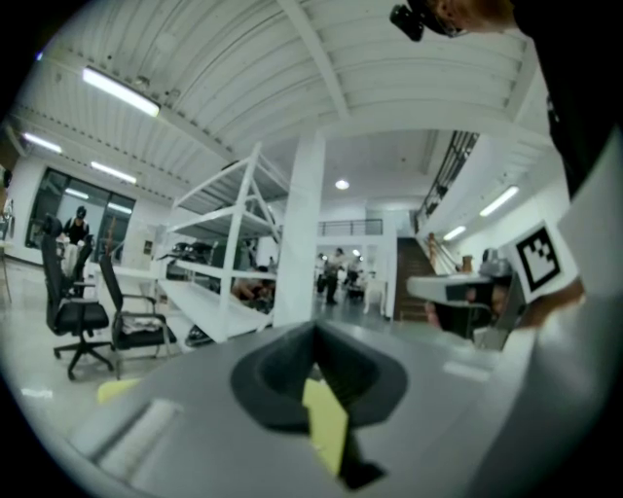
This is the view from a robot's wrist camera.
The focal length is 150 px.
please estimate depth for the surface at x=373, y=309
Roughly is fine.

Close to 331 centimeters.

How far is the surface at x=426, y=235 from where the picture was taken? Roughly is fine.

Estimated at 447 centimeters.

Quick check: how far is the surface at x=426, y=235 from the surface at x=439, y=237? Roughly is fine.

It comes to 54 centimeters.

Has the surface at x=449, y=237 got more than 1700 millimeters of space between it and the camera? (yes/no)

yes

